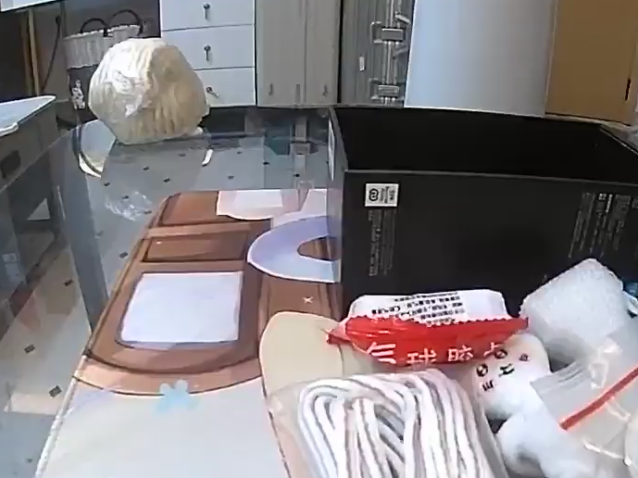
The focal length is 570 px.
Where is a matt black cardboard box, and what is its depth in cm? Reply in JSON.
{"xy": [440, 201], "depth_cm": 21.7}
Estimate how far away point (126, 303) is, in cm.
26.4
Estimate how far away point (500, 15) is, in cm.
44.9
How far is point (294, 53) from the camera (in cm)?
183.7
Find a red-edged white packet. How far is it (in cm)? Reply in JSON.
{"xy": [440, 327], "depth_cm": 19.1}
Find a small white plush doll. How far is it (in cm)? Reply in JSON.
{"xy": [532, 440], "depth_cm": 16.5}
